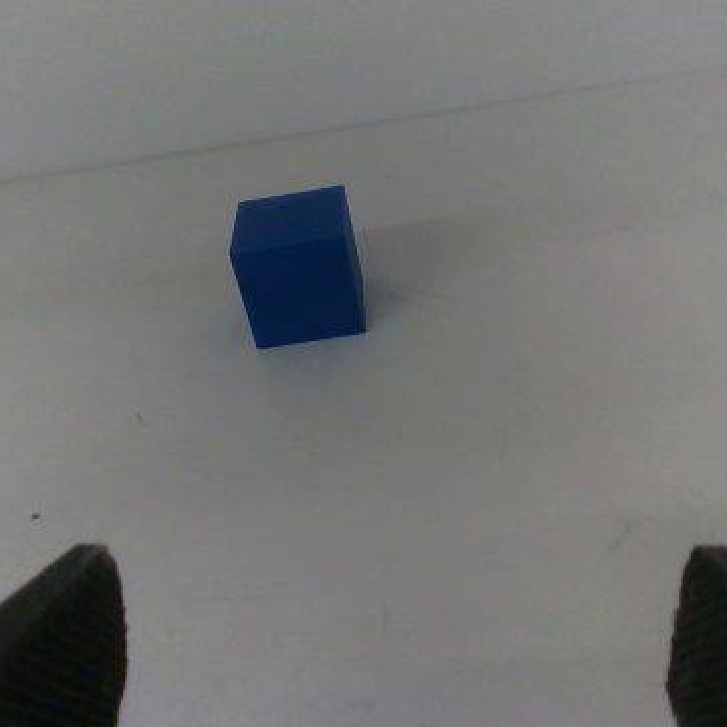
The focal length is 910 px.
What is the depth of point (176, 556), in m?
0.324
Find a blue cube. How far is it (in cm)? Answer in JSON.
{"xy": [293, 253], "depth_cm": 39.2}
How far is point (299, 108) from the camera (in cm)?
62.6
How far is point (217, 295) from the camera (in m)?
0.474
